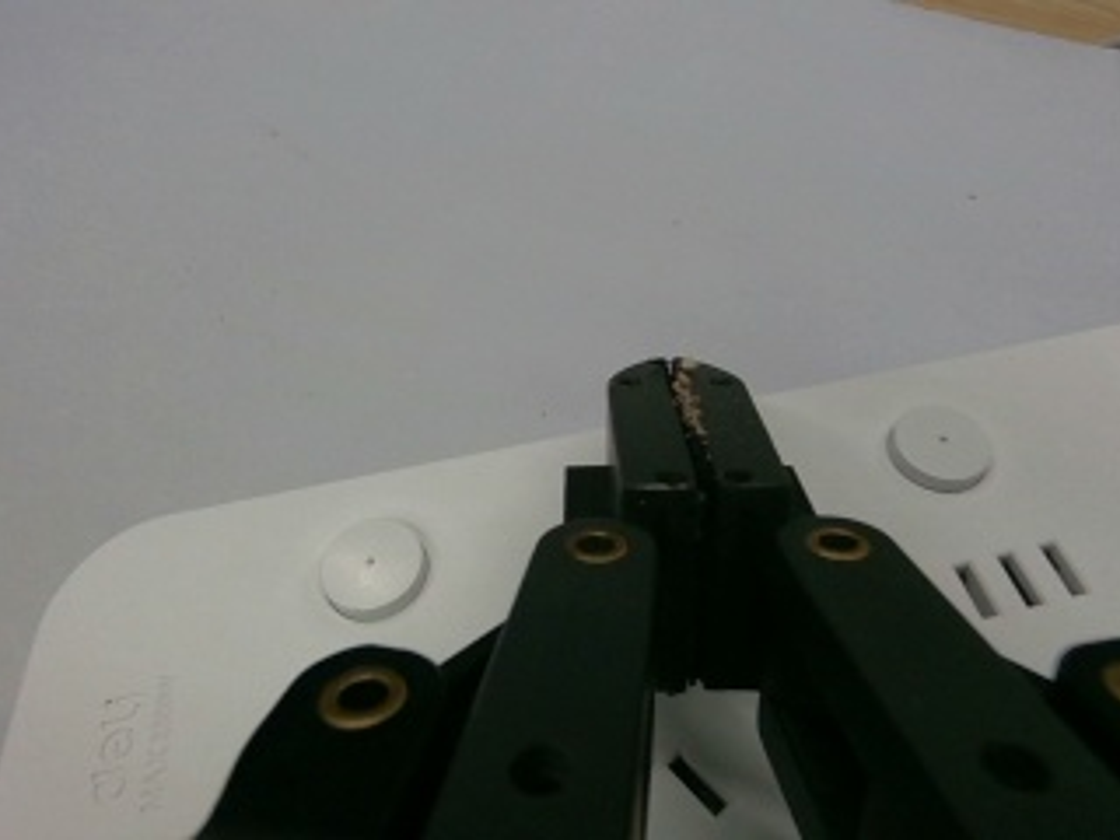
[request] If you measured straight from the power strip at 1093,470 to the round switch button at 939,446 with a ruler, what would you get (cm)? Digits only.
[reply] 2
